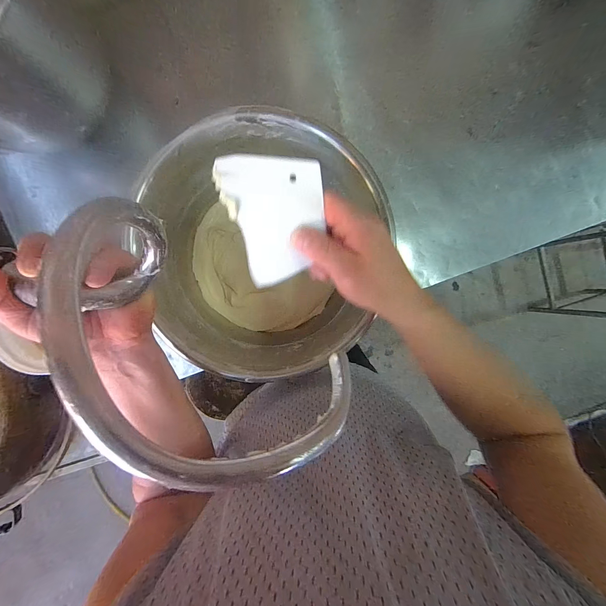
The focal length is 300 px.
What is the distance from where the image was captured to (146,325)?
0.282 metres

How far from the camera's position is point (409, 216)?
28.19 inches

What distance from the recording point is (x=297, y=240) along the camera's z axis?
262 mm

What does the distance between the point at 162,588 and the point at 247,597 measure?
6.6cm

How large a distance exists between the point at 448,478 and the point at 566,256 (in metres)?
2.257

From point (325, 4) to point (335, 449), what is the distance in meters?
1.122

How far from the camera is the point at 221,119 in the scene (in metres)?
0.370

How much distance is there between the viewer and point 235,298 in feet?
1.911

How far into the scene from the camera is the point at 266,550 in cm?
22.2

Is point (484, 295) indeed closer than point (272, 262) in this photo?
No

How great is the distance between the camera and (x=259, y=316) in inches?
23.85

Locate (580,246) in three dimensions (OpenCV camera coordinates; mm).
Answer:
(1665, -339, 1783)

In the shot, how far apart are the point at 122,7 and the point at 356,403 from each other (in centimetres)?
97.3

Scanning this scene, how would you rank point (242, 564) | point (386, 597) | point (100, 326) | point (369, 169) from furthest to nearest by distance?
point (369, 169) > point (100, 326) > point (242, 564) > point (386, 597)

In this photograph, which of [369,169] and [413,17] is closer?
[369,169]

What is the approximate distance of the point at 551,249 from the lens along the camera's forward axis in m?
1.533

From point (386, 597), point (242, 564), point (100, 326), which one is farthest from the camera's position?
point (100, 326)

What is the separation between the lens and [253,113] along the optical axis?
0.372 m

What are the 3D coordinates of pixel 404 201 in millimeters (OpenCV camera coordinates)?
(244, -244, 711)

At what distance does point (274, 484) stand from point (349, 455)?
77mm

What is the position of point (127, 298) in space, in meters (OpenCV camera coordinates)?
(-0.156, -0.004, 0.263)

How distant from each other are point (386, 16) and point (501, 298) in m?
1.548

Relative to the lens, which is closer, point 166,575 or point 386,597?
point 386,597
